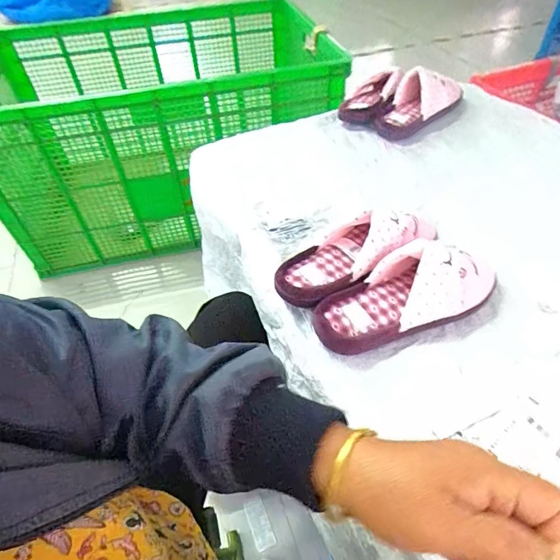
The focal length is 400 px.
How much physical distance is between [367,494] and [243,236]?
0.422 meters

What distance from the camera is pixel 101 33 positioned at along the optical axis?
125.2 centimetres

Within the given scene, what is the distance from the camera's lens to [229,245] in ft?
2.082

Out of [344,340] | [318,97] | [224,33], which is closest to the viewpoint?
[344,340]

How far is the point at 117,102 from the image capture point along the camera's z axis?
934mm

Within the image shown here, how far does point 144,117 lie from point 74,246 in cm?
44.6

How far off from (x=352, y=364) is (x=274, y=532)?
54.3 cm

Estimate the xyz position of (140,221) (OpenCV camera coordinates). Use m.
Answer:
(-0.415, -0.174, 1.176)

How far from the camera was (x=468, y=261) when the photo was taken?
0.464 metres

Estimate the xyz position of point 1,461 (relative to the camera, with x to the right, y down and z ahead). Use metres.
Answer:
(-0.123, 0.080, 0.175)

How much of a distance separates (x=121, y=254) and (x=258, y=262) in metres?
0.840

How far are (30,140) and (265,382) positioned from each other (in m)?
0.936

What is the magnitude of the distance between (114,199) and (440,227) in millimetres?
890

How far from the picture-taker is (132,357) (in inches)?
11.25

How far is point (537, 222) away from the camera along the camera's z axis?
59.6cm

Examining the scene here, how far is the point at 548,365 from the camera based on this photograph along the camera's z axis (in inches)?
16.72

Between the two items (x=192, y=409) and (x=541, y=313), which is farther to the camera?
(x=541, y=313)

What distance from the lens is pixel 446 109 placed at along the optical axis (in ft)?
2.541

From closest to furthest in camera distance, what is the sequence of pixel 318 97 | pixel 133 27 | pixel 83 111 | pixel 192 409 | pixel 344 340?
pixel 192 409 → pixel 344 340 → pixel 83 111 → pixel 318 97 → pixel 133 27

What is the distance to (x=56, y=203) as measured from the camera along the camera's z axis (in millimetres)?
1062

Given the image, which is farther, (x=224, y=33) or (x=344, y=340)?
(x=224, y=33)

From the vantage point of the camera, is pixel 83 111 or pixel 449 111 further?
pixel 83 111

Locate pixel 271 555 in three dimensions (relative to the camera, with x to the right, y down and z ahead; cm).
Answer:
(-1.7, 52.6, 75.8)
